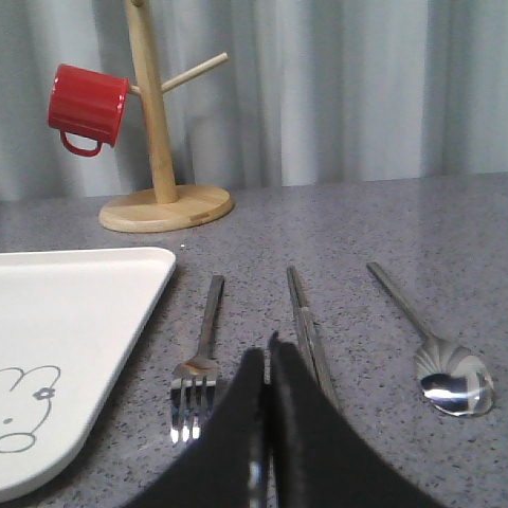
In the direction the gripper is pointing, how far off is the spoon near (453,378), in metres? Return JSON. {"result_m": 0.128}
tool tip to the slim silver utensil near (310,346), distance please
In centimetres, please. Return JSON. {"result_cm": 20.1}
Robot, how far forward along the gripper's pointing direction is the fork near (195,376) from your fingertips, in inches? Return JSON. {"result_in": 5.0}
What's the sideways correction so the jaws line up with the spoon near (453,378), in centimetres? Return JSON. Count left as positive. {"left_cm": -9.4}
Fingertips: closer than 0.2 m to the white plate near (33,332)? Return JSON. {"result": false}
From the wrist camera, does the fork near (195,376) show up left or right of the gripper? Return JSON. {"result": "left"}
